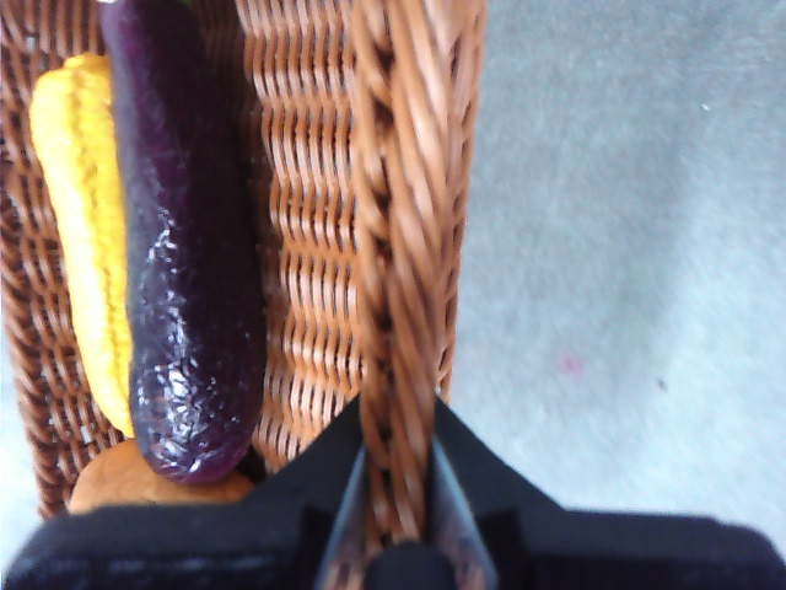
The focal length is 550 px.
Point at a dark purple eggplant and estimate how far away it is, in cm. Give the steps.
Position in the image: (194, 289)
Edge pixels: (128, 243), (253, 233)
Apparent size = √((253 - 128)² + (243 - 233)²) = 125 px
Real size ≈ 3.4 cm
Distance from the camera = focal length × real size / apparent size = 550 × 3.4 / 125 = 15.0 cm
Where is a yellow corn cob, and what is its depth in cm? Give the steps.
Position in the image: (71, 125)
Edge pixels: (67, 61), (100, 408)
Apparent size = √((100 - 67)² + (408 - 61)²) = 349 px
Real size ≈ 11.6 cm
Distance from the camera = focal length × real size / apparent size = 550 × 11.6 / 349 = 18.3 cm
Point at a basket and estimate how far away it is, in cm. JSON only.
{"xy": [303, 66], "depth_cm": 16.3}
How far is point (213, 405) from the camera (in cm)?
15.5
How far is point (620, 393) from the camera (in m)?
0.240
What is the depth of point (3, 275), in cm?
20.8
